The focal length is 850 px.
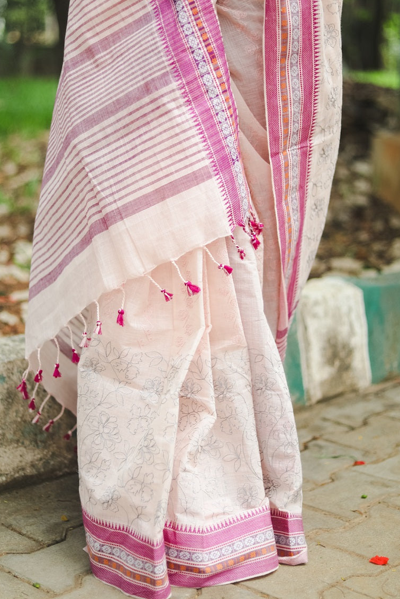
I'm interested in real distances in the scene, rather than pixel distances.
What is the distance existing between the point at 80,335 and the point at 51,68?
1644 centimetres

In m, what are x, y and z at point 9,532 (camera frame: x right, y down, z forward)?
(-0.50, 0.61, 2.24)

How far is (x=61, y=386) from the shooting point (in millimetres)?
2393

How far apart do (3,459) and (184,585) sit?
2.43ft

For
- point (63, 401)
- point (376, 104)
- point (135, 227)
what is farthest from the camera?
point (376, 104)

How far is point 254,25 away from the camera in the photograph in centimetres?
205

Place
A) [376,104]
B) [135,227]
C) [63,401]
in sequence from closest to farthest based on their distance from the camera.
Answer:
1. [135,227]
2. [63,401]
3. [376,104]

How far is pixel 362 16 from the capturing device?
13.7 m

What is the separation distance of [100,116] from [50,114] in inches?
229

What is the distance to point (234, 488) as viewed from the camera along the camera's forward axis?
80.3 inches

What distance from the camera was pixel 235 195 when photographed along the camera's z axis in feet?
6.44

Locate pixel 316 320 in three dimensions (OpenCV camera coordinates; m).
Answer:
(0.44, 0.08, 3.24)

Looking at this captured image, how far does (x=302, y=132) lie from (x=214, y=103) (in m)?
0.29

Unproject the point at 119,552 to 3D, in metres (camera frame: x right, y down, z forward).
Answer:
(-0.19, 0.58, 1.98)

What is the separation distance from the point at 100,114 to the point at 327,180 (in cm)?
64

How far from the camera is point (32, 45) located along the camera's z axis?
1728 centimetres

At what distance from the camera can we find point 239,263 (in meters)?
2.02

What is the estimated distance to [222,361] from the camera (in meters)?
2.03

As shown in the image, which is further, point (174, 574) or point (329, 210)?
point (329, 210)

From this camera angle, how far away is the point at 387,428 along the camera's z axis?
9.88 feet

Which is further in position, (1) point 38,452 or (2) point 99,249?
(1) point 38,452

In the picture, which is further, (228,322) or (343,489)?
(343,489)

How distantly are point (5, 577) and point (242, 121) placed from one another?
1.23 meters
